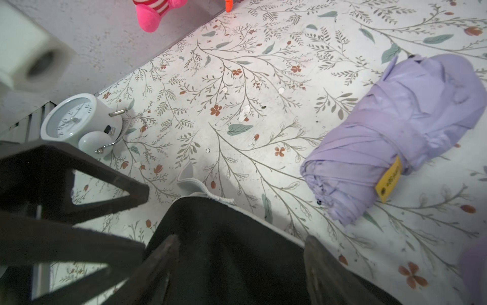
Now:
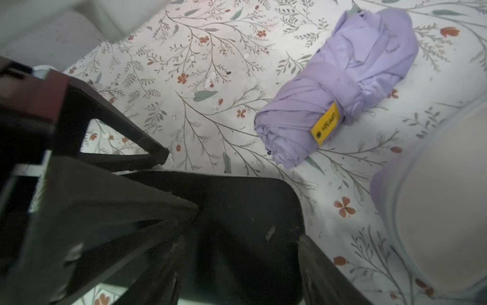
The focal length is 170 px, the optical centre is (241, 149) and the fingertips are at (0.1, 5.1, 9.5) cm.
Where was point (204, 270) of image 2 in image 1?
out of view
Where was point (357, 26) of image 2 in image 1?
[415, 73]
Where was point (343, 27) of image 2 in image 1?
[397, 73]
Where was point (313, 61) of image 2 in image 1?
[366, 106]
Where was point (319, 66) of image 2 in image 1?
[376, 114]
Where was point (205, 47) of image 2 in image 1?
[237, 79]
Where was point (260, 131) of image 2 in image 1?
[311, 179]
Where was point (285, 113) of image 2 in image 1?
[345, 166]
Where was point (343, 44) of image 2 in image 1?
[403, 92]
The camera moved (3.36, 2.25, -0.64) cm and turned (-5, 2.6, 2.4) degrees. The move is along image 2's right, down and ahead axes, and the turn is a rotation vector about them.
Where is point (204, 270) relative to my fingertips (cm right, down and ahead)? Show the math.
Same point in image 1: out of view, so can't triangulate
Estimated depth: about 12.1 cm
Right of the camera: about -2.6 cm
Down from the camera: about 8.0 cm
Offset = (right, down, depth) - fingertips = (-2.6, 8.0, 12.1) - (0.1, 5.1, 9.5) = (-2.7, 2.9, 2.6) cm
Is that point where the fingertips would close? no
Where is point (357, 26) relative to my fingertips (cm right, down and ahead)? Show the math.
Same point in image 1: (415, 73)
Lens distortion: small
With the camera's turn undone = (415, 73) rotated by (5, -2.6, -2.4) degrees = (404, 51)
Parallax in x = 404 - 357 = 47 px
Pixels from centre = 404 - 241 = 163 px
Depth = (focal length * move right - pixels from centre * move ahead) / parallax = (170 * 3.36 - 163 * (-0.64)) / 47 = (571.2 - (-104.32)) / 47 = 675.52 / 47 = 14.4 cm
Right of the camera: about 9.8 cm
Down from the camera: about -9.7 cm
Offset = (right, down, depth) - fingertips = (9.8, -9.7, 14.4) - (0.1, 5.1, 9.5) = (9.7, -14.8, 4.9) cm
Is that point where the fingertips would close? no
